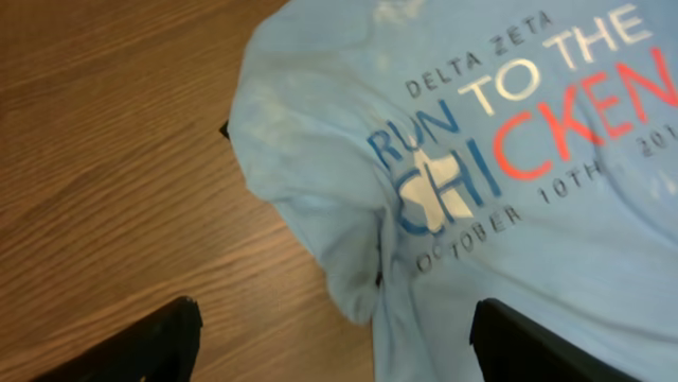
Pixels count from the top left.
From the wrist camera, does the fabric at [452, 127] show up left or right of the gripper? right
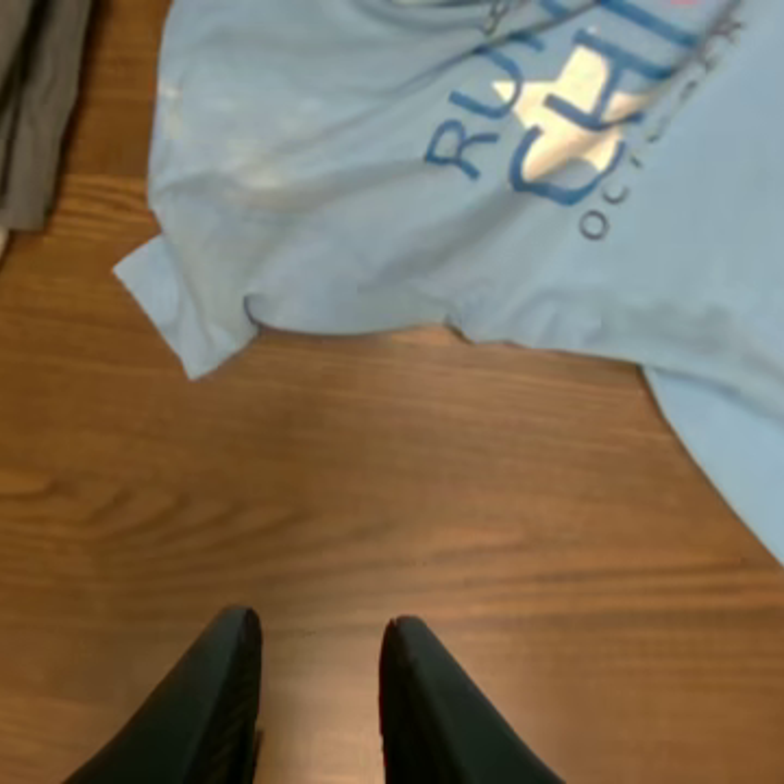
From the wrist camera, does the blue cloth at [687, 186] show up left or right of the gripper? right
